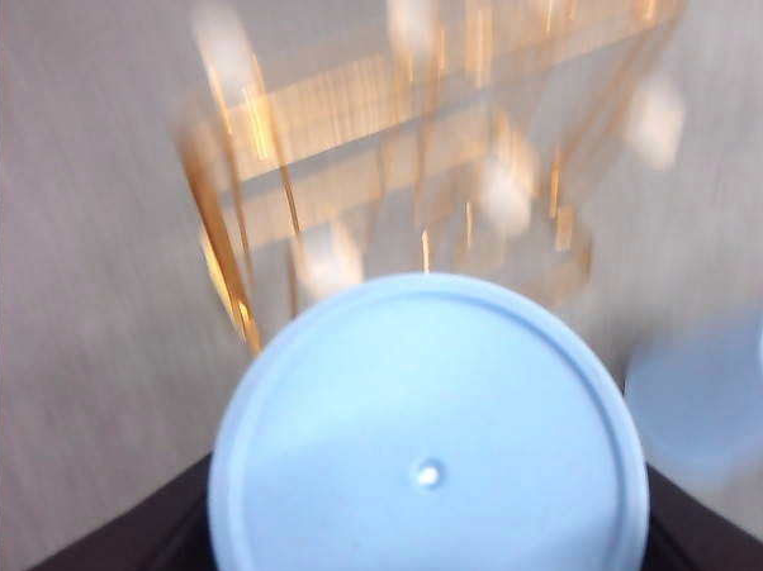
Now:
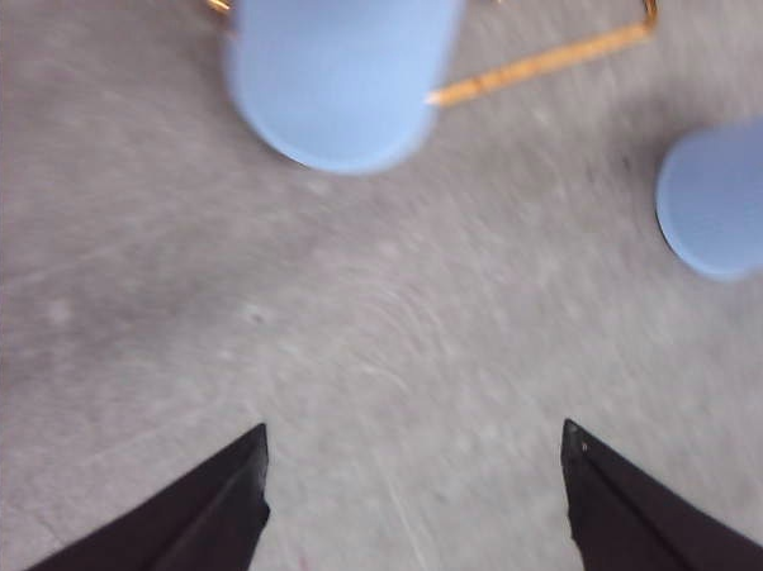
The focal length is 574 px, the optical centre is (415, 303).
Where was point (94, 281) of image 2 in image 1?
hidden
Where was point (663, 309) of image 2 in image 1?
hidden
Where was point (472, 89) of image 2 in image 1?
hidden
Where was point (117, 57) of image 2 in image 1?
[164, 370]
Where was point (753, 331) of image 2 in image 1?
[755, 522]
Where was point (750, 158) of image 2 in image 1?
[690, 375]
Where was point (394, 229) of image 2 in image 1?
hidden
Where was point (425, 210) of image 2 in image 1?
hidden
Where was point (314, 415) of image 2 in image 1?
out of view
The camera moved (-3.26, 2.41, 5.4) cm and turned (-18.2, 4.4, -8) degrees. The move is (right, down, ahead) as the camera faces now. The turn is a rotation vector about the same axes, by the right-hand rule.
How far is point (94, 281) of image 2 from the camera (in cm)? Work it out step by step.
Match in image 1: hidden, so can't triangulate
Depth ≈ 25.3 cm
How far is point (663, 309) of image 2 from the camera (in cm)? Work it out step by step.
Match in image 1: hidden, so can't triangulate
Depth ≈ 32.6 cm
